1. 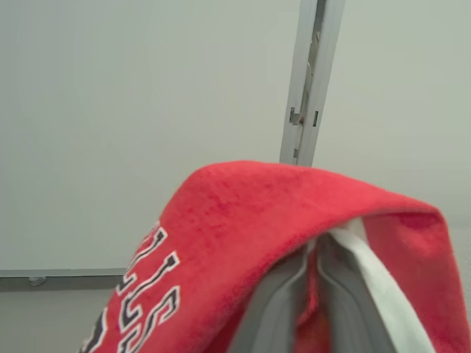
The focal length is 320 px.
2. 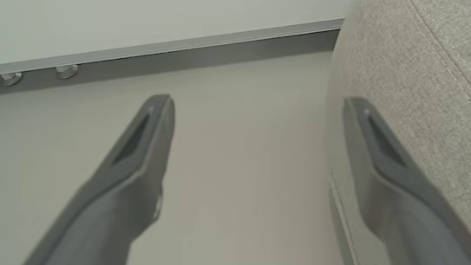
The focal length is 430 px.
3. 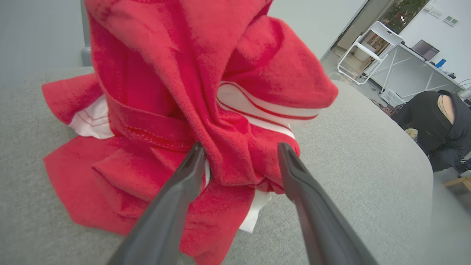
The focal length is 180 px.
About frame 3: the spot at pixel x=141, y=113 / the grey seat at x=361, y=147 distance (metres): 0.41
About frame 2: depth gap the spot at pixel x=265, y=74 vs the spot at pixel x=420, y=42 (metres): 0.45
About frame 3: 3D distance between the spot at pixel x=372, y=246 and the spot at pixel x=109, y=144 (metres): 0.30
